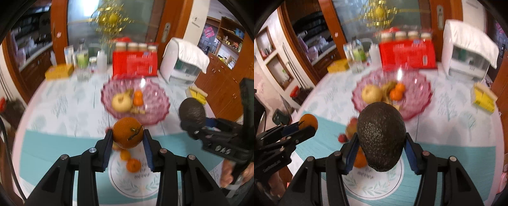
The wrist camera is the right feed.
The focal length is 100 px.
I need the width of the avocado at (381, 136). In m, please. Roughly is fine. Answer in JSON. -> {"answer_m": 0.05}
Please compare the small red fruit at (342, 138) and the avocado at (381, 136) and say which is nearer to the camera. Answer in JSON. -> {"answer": "avocado"}
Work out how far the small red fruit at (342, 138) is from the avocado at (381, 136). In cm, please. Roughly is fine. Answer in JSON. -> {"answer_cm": 24}
